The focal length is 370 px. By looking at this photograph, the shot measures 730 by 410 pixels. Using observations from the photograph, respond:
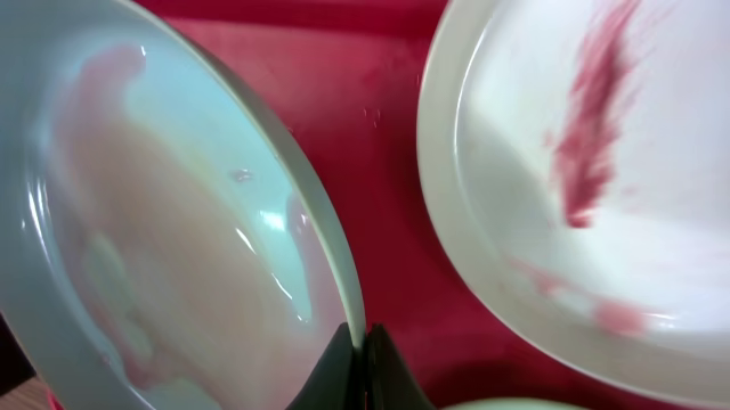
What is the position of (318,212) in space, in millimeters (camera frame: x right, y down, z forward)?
(-11, 2, 93)

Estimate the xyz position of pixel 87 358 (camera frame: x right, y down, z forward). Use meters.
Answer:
(-0.107, 0.060, 0.143)

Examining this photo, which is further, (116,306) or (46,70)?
(116,306)

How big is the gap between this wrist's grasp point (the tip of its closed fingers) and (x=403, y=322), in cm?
8.8

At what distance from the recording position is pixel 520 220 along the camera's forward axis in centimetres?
14.7

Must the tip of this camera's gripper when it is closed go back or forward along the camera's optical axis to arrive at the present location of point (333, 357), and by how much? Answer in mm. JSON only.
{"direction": "back", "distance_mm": 23}

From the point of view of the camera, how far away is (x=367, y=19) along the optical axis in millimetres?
164

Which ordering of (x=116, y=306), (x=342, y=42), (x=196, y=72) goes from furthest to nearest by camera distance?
1. (x=342, y=42)
2. (x=116, y=306)
3. (x=196, y=72)

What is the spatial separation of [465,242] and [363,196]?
5.5 centimetres

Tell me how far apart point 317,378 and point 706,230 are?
0.146 m

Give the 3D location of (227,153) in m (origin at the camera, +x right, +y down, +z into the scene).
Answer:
(-0.039, -0.015, 0.109)

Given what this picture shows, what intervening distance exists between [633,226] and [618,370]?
54 millimetres

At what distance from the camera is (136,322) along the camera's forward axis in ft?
0.467

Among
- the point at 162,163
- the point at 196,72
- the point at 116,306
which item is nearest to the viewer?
the point at 196,72

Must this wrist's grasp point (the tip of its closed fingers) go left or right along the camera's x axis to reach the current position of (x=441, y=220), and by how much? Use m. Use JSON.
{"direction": "right", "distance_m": 0.032}

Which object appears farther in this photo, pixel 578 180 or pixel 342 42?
pixel 342 42

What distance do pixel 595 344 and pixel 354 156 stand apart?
0.127 m

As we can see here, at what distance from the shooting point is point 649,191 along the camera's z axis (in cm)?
13.2

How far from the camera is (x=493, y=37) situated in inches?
5.18

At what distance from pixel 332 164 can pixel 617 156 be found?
118 millimetres

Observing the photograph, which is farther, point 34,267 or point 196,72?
point 34,267

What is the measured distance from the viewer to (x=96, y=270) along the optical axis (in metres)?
0.143

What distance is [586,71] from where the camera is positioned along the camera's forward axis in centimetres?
13.1

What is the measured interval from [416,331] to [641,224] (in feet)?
0.334

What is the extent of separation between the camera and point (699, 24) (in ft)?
0.389

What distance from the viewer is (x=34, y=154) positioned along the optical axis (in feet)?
0.445

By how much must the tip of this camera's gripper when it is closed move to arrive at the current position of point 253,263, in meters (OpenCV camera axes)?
(-0.034, -0.016, 0.023)
